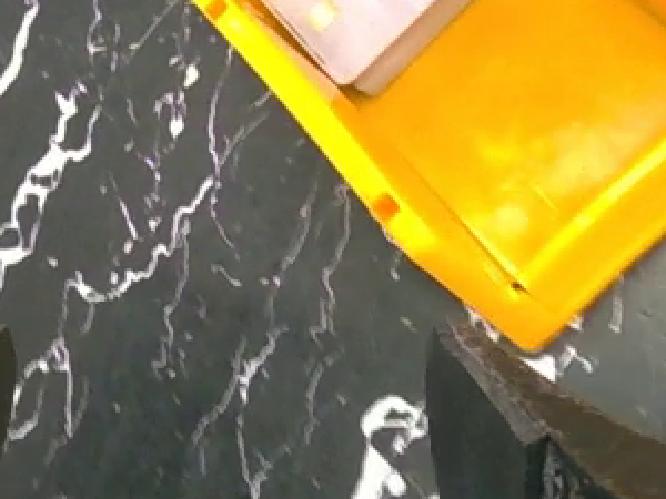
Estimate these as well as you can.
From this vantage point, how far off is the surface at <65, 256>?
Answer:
41.5 cm
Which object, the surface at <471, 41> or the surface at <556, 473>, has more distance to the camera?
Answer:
The surface at <471, 41>
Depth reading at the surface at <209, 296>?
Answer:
39.1 cm
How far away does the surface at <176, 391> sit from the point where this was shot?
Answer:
39.2 cm
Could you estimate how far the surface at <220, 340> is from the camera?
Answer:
38.8 cm
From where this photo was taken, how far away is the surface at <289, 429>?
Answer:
37.6 cm
